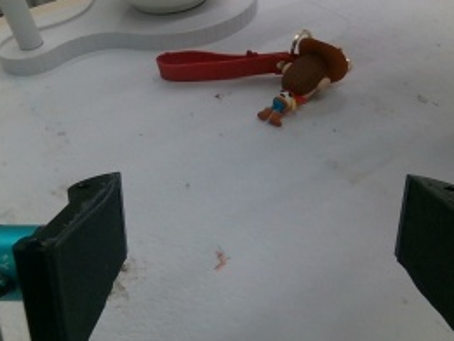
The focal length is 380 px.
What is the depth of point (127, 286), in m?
0.18
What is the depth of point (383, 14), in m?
0.36
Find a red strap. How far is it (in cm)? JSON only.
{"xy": [185, 66], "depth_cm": 28.8}
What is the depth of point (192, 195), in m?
0.22
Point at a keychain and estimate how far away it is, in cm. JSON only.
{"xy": [315, 65], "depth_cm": 26.0}
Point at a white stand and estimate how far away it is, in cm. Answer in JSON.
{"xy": [110, 25], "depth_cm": 34.1}
